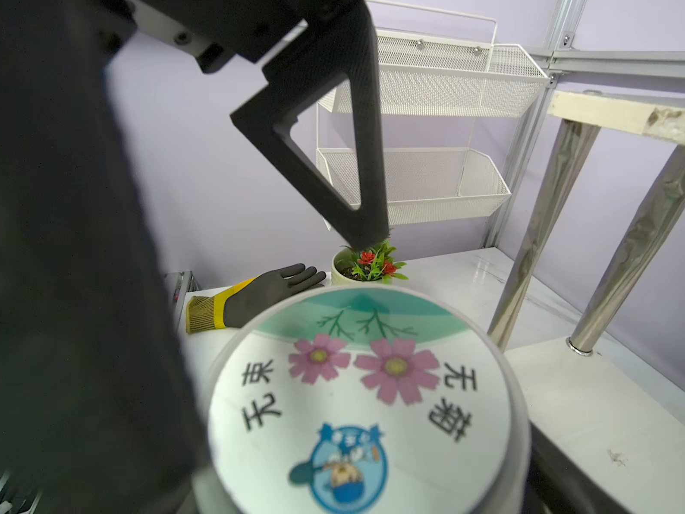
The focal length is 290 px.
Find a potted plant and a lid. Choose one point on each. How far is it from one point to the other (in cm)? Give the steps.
Potted plant: pixel (371, 264), depth ≈ 42.6 cm
Lid: pixel (359, 403), depth ≈ 6.7 cm
Offset in the image plane ≈ 2.4 cm
Depth offset = 42.6 - 6.7 = 35.9 cm
Distance = √(offset in the image plane² + depth offset²) = √(2.4² + 35.9²) = 36.0 cm
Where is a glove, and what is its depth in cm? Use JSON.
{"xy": [227, 310], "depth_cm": 47.6}
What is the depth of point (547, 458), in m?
0.066
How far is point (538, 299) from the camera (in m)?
0.578
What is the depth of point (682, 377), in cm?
45.5
